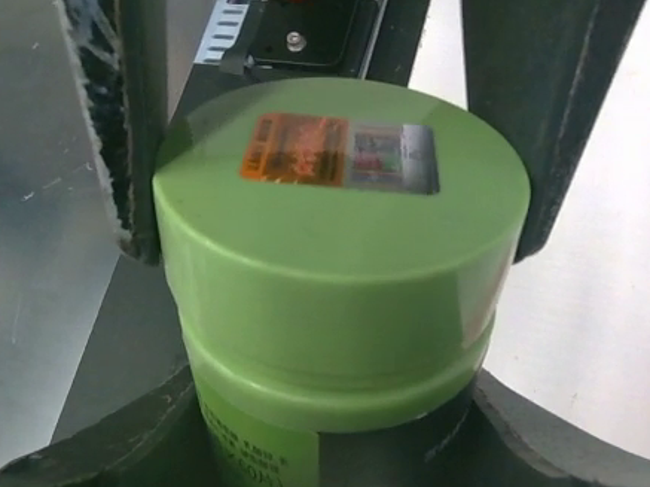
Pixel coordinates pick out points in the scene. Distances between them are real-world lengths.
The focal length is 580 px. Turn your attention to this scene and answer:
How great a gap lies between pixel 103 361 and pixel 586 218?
1.019ft

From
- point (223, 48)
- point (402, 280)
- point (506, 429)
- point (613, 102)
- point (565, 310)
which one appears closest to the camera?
point (402, 280)

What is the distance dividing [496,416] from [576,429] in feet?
0.04

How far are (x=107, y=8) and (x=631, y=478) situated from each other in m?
0.08

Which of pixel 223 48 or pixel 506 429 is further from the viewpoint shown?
pixel 223 48

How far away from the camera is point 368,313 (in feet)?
0.23

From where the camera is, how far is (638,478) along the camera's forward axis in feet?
0.21

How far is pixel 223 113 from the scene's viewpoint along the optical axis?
9.1 cm

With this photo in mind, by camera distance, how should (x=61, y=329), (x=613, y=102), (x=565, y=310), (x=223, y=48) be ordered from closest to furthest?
(x=565, y=310), (x=613, y=102), (x=61, y=329), (x=223, y=48)

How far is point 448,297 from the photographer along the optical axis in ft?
0.23

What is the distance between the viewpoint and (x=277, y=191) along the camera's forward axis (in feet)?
0.25

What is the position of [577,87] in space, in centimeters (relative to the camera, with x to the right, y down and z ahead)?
(3.3, -2.0, 7.5)

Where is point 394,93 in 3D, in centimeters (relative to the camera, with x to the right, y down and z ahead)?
(1.2, -2.5, 9.9)

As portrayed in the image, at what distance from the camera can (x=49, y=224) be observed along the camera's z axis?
0.42 meters

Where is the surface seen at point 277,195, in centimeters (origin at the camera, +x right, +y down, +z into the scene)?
(-0.6, -0.6, 7.5)

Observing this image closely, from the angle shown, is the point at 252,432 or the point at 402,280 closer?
the point at 402,280

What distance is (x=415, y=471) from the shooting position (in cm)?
9.6

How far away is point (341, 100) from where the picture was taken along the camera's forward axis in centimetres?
9.6

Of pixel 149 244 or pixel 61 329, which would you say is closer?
pixel 149 244

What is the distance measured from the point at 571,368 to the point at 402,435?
25.4 cm

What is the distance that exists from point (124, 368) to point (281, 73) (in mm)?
229

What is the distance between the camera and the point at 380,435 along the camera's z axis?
0.279 ft
